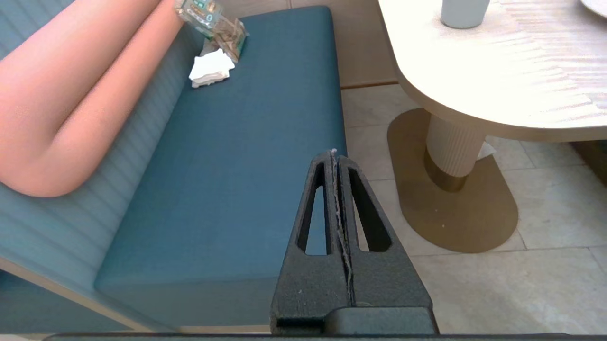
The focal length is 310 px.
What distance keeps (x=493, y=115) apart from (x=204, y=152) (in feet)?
2.156

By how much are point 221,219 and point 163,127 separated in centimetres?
42.3

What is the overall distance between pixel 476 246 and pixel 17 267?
113.6 centimetres

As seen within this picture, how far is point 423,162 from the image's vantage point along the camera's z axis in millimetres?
1245

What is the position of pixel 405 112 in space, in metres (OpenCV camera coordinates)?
(0.470, -0.293, 1.459)

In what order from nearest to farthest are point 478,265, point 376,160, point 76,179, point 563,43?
point 563,43, point 76,179, point 478,265, point 376,160

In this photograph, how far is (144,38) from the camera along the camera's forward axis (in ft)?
2.637

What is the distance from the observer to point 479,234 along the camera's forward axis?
3.358ft

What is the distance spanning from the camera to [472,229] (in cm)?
103.6

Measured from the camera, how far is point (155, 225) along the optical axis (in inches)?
26.32

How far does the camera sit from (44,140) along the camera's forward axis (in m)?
0.520

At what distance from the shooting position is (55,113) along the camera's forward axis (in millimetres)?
547

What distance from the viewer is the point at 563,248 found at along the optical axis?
98.3 cm

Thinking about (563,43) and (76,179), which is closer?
(563,43)

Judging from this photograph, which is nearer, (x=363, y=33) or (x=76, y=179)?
(x=76, y=179)

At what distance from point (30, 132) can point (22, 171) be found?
63 millimetres

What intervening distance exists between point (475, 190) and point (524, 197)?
170mm

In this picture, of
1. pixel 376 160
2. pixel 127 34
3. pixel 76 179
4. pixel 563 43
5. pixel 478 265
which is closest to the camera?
pixel 563 43

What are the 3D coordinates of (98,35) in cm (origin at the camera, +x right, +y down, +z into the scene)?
(-43.7, -29.7, 65.3)

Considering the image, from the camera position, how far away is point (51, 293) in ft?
2.049

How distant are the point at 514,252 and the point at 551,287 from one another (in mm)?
126

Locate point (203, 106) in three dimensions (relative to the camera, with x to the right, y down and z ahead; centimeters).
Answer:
(-30.9, -21.1, 94.8)

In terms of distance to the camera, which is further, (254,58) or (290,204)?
(254,58)
